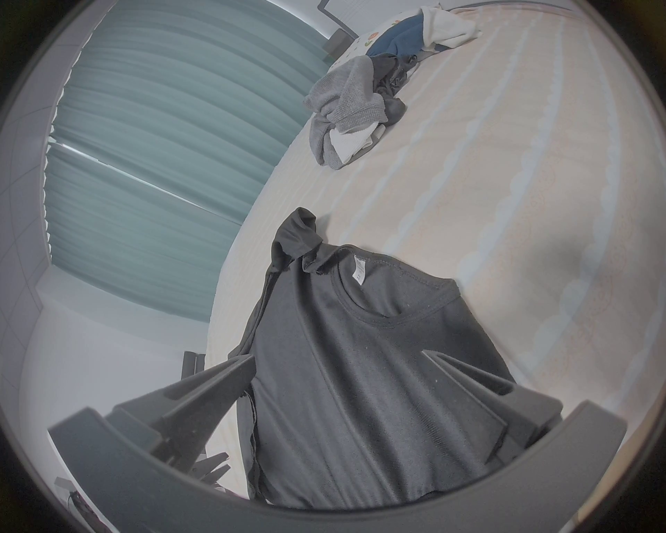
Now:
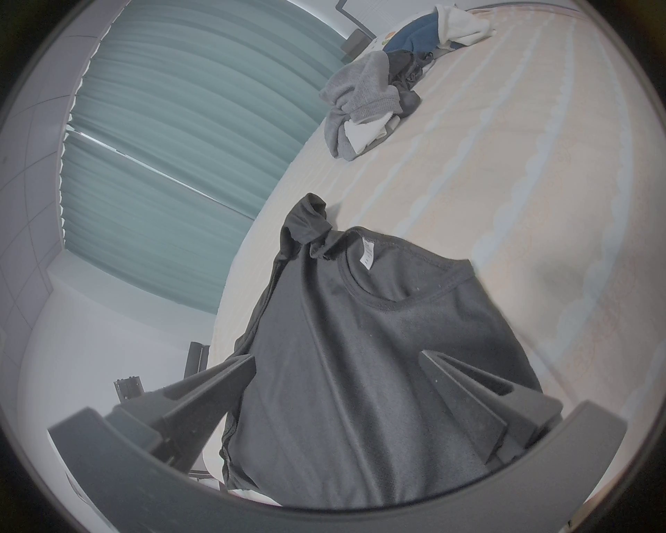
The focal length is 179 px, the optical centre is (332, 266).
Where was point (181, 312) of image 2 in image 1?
[172, 322]
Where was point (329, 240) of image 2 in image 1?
[320, 254]
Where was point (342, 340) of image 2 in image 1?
[340, 352]
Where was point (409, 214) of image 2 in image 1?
[397, 231]
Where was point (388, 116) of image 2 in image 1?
[374, 126]
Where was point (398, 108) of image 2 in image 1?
[384, 117]
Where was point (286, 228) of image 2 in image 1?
[277, 243]
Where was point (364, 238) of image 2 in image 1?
[356, 256]
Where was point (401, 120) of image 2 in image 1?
[386, 128]
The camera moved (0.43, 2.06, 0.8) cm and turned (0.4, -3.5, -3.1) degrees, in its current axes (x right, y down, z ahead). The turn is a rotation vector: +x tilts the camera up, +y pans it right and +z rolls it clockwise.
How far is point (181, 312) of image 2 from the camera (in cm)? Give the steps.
In image 1: (172, 322)
Lens distortion: too large to triangulate
Estimated depth ~ 192.3 cm
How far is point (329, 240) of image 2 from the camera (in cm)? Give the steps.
In image 1: (320, 254)
Lens distortion: small
With the camera's turn undone = (320, 254) rotated by (-0.4, 3.5, 3.1) degrees = (332, 255)
Shift in y = 255 - 240 = 15 px
Pixels from centre = 255 - 266 = -11 px
Depth = (focal length * move down - pixels from centre * move ahead) / shift = (179 * 2.06 - (-11) * 0.8) / 15 = (368.74 - (-8.8)) / 15 = 377.54 / 15 = 25.2 cm
